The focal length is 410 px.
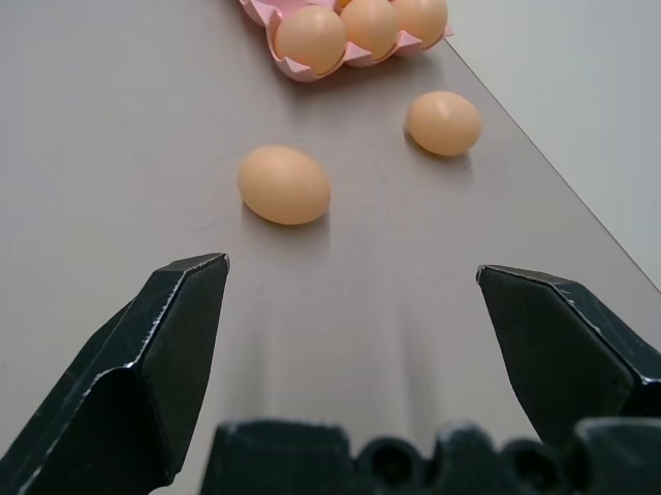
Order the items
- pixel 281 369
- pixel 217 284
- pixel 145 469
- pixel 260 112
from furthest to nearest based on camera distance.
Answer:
pixel 260 112
pixel 281 369
pixel 217 284
pixel 145 469

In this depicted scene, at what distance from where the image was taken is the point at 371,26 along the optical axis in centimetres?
26.2

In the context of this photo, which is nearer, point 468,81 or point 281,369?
point 281,369

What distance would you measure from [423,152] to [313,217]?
0.117 meters

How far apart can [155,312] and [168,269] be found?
0.012 m

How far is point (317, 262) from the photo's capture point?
0.732ft

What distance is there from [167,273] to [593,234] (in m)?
0.316

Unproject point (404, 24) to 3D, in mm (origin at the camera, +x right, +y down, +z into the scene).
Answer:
(56, -158, 286)

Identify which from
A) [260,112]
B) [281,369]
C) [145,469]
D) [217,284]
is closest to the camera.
[145,469]

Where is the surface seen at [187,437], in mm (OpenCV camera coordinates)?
(-25, 35, 73)

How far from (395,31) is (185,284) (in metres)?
0.259

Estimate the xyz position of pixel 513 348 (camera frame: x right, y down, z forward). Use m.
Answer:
(0.041, 0.022, 0.088)

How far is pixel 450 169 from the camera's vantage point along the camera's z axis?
0.925 feet

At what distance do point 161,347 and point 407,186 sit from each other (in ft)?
0.735

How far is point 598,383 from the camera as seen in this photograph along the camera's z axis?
6.3 cm

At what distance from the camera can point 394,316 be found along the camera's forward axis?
21.8cm

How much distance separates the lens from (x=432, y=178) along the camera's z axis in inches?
10.76

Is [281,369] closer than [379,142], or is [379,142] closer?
[281,369]

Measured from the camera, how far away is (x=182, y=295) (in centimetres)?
7.0

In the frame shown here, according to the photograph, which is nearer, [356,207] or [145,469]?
[145,469]

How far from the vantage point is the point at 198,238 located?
0.216 m

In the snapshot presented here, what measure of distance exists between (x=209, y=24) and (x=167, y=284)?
292 mm

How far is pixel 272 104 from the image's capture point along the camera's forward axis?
0.275 metres
